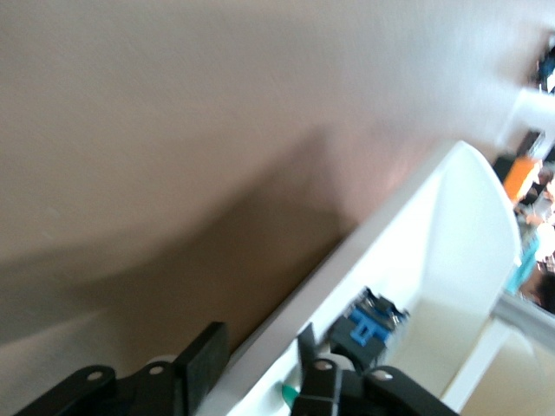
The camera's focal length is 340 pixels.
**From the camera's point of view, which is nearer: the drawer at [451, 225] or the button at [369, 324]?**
the button

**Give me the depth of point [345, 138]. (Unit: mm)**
approximately 258 mm

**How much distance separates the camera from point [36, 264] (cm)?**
approximately 14.3 cm

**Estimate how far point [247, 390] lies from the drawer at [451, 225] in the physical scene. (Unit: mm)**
approximately 198 mm

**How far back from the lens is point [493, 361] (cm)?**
approximately 30.1 cm

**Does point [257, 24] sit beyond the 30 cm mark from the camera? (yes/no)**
no

